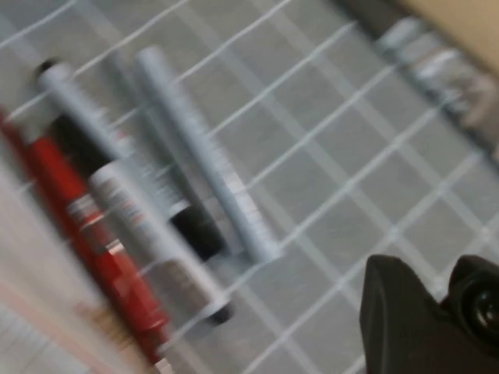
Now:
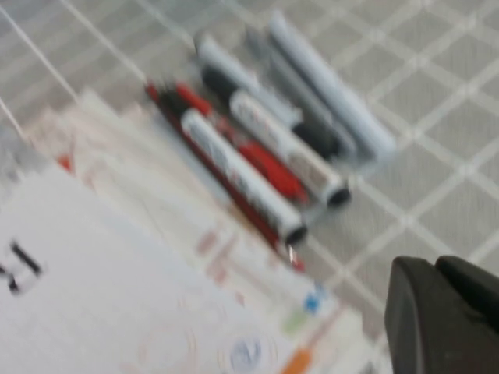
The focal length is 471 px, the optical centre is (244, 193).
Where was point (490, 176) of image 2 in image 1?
[361, 289]
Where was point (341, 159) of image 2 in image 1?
[222, 259]
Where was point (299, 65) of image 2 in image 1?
[181, 130]
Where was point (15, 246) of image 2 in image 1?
out of view
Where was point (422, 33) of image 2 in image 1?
[316, 105]
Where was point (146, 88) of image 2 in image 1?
out of view
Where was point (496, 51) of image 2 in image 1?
[382, 142]
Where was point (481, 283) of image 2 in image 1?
on the gripper
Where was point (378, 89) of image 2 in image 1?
[266, 173]
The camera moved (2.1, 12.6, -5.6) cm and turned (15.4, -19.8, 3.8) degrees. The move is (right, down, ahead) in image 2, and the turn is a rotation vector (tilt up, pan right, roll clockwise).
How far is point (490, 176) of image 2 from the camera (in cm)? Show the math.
In image 1: (361, 289)
Lens distortion: small
Corrected for the turn = (361, 289) rotated by (-15.4, 19.8, -3.8) degrees = (599, 449)
Disparity in y = 449 - 176 = 273 px
Pixels from centre = 449 - 193 = 256 px
Depth = (focal length · move down - pixels from centre · move ahead) / disparity = (471 · 12.6 - 256 · (-5.6)) / 273 = (5934.6 - (-1433.6)) / 273 = 7368.2 / 273 = 27.0 cm
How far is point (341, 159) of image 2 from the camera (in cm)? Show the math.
In image 1: (222, 259)
Lens distortion: small
Corrected for the turn = (222, 259) rotated by (-15.4, 19.8, -3.8) degrees = (405, 400)
Disparity in y = 400 - 159 = 241 px
Pixels from centre = 400 - 193 = 207 px
Depth = (focal length · move down - pixels from centre · move ahead) / disparity = (471 · 12.6 - 207 · (-5.6)) / 241 = (5934.6 - (-1159.2)) / 241 = 7093.8 / 241 = 29.4 cm
